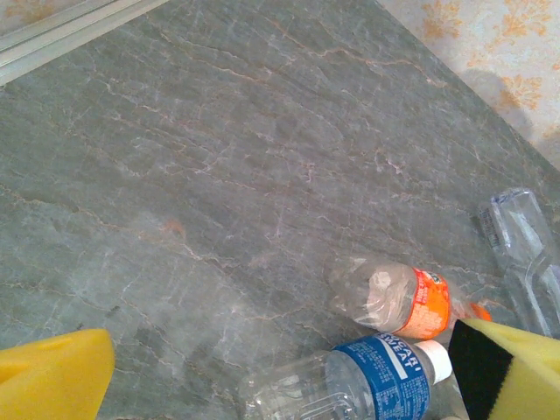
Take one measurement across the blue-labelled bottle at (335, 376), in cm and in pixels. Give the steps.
True size ≈ 15.3 cm
Endpoints: (248, 376), (448, 376)
Size in pixels = 448 - 248 = 200 px
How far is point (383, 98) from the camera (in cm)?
41.0
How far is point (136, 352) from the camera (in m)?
0.233
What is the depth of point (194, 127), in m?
0.309
